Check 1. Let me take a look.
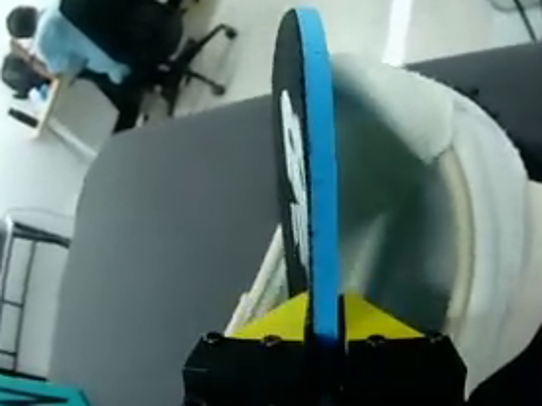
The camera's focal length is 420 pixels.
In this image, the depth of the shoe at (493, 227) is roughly 10 cm.
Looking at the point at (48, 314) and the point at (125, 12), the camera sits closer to the point at (125, 12).
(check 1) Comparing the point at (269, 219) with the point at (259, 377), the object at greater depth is the point at (269, 219).
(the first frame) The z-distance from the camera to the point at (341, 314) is 10 cm.
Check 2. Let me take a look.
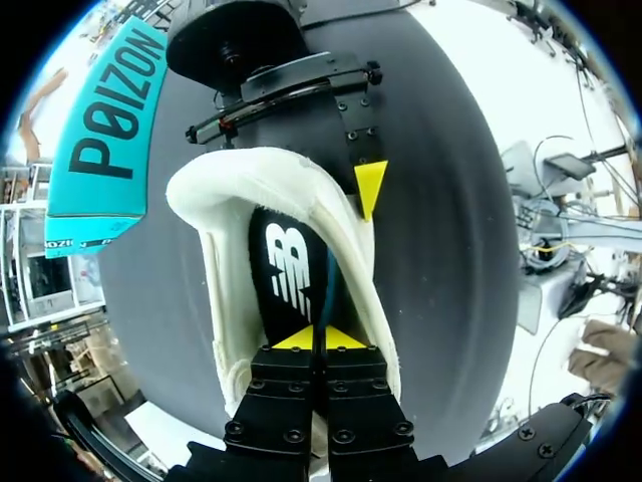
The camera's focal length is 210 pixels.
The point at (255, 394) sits 6 cm from the camera.
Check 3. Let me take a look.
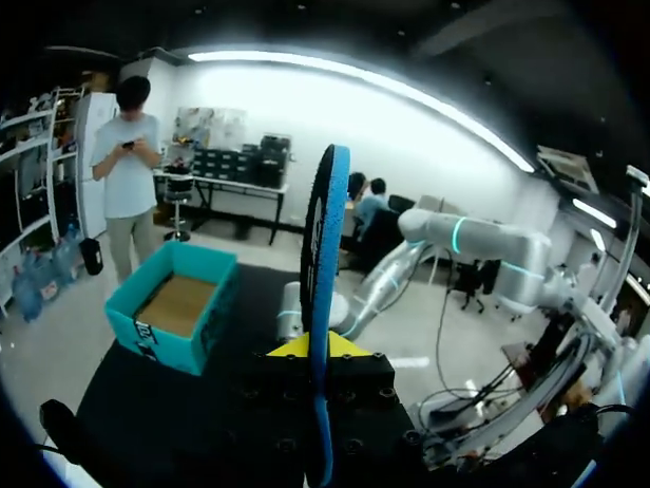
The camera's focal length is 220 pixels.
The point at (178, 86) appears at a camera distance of 226 cm.
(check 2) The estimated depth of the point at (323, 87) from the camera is 11 cm.
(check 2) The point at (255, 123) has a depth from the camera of 17 cm.
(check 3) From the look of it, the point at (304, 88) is 253 cm from the camera.
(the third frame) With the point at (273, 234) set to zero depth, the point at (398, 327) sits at -109 cm.
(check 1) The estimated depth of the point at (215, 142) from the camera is 39 cm.
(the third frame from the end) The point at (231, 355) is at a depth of 9 cm.
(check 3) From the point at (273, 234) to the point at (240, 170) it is 103 cm.
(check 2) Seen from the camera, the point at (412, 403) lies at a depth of 15 cm.
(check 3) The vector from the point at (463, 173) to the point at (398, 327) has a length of 280 cm.
